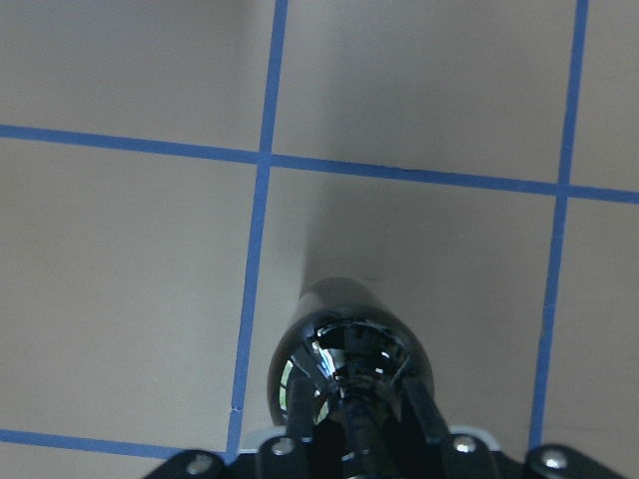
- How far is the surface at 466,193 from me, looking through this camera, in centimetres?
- ~36.9 cm
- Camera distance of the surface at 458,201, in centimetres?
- ~36.9 cm
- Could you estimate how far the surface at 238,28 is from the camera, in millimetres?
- ~363 mm
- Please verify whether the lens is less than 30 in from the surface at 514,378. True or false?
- True
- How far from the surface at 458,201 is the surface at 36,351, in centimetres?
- ~35.4 cm
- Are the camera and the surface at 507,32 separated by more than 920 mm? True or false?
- False
